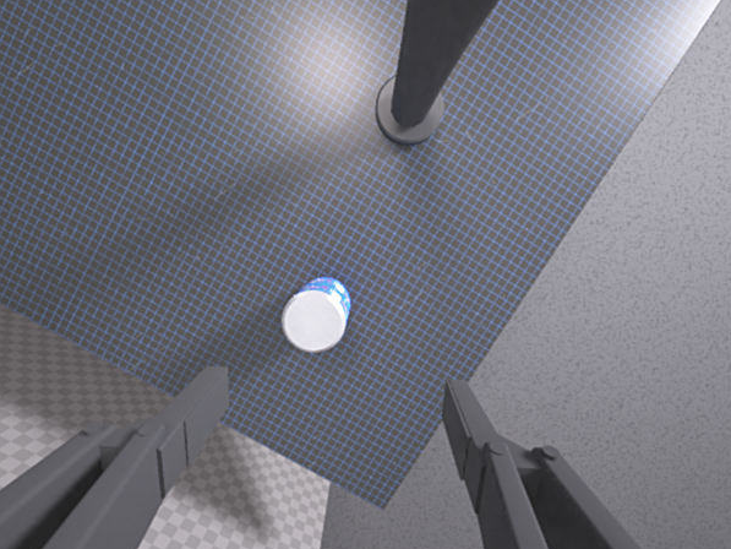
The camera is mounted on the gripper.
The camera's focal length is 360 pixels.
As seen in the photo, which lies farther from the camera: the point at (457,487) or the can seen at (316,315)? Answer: point at (457,487)
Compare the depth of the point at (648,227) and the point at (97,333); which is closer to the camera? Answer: point at (97,333)
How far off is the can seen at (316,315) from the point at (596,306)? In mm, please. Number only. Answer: 1262
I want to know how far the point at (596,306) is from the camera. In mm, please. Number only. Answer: 1302
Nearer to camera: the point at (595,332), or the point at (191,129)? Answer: point at (191,129)
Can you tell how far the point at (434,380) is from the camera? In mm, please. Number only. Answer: 542
